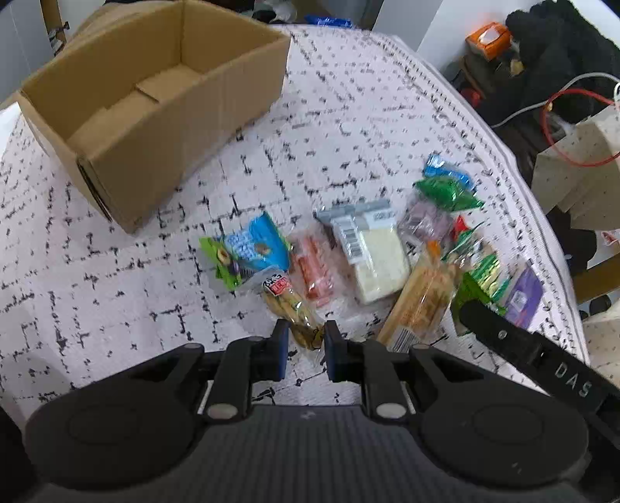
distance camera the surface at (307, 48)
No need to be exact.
~321mm.
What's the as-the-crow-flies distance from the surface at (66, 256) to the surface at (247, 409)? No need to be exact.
~209mm.
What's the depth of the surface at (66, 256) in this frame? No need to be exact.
~169mm.
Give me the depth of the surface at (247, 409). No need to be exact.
~62mm.
